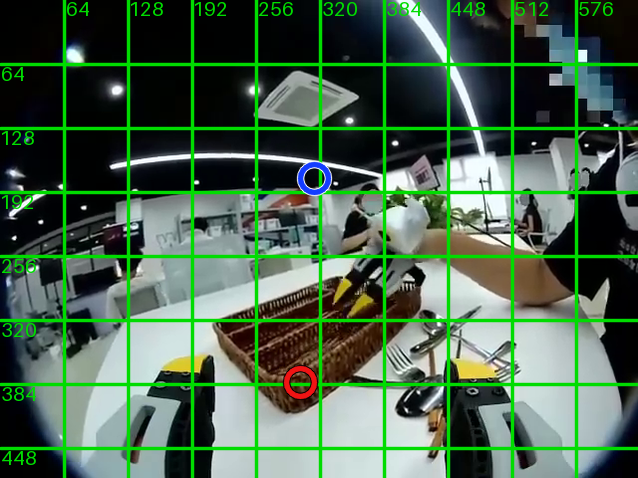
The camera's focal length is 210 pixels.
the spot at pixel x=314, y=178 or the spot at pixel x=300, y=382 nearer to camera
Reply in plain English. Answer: The nearer one is the spot at pixel x=300, y=382.
